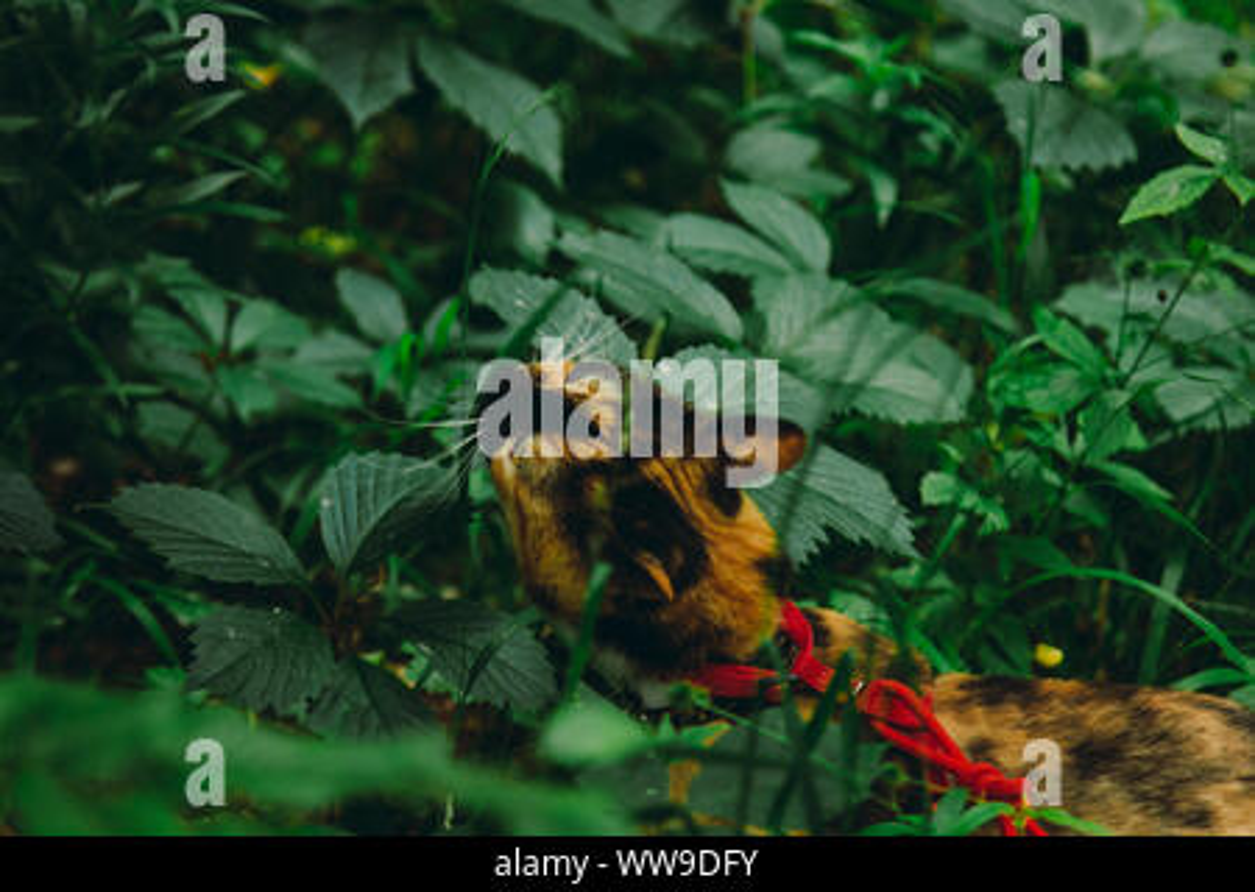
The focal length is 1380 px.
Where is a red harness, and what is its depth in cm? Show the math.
Pixel: (882, 717)
Edges: (715, 664), (1044, 832)
Size in the image = √((1044 - 715)² + (832 - 664)²) = 369 px
Actual size ≈ 12.6 cm
Distance = focal length × actual size / size in the image = 1380 × 12.6 / 369 = 47.1 cm
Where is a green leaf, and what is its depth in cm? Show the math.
Pixel: (860, 352)
Edges: (754, 294), (963, 408)
Size in the image = √((963 - 754)² + (408 - 294)²) = 238 px
Actual size ≈ 10.5 cm
Distance = focal length × actual size / size in the image = 1380 × 10.5 / 238 = 60.9 cm
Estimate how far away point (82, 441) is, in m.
0.718
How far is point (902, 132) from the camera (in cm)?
81.1
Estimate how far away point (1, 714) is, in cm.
36.0
